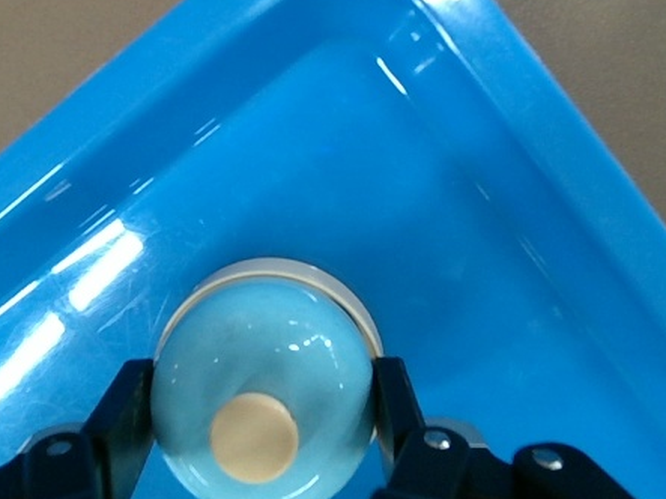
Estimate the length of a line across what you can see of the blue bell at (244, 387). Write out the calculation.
Physical size ~ 5.1 cm
Endpoints: (155, 380), (370, 397)
Size in the image = sqrt((370 - 155)**2 + (397 - 380)**2) = 216 px
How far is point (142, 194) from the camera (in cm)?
16.6
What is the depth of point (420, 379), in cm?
16.4
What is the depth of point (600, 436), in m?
0.160
